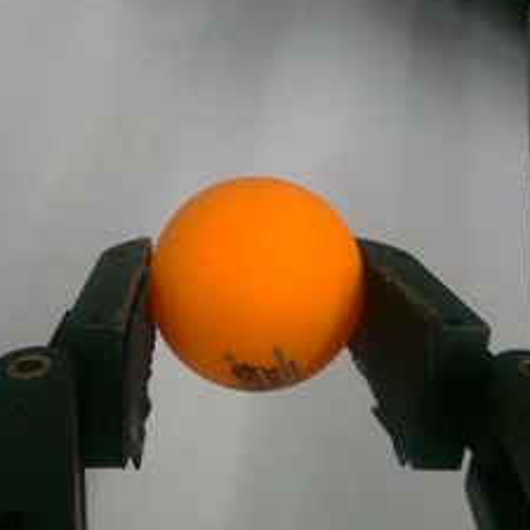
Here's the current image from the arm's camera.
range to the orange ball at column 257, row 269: 7.1 centimetres.
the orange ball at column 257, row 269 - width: 3.3 centimetres.
